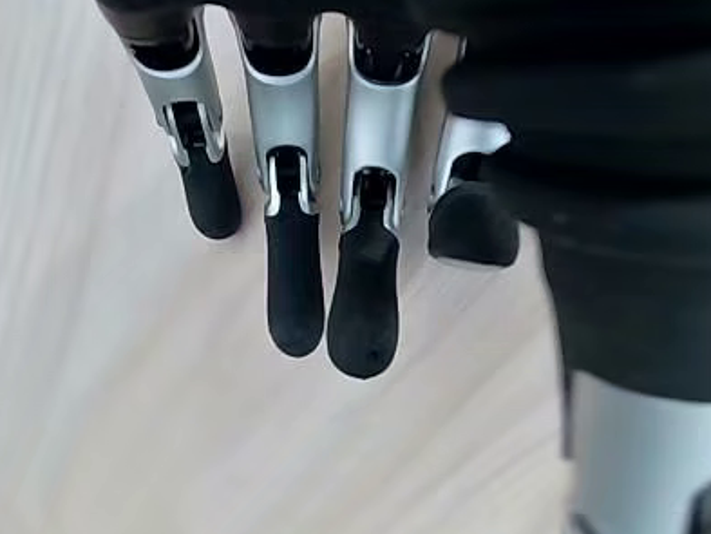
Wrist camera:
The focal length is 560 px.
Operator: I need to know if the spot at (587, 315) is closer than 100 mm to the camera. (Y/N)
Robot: Y.
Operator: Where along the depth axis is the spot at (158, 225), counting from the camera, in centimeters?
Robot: 22.4
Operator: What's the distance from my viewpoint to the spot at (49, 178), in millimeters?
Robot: 226
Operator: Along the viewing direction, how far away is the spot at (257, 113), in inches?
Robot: 5.9
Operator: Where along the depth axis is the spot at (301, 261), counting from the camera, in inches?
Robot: 6.7
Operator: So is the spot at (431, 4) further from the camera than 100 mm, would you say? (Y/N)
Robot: N.
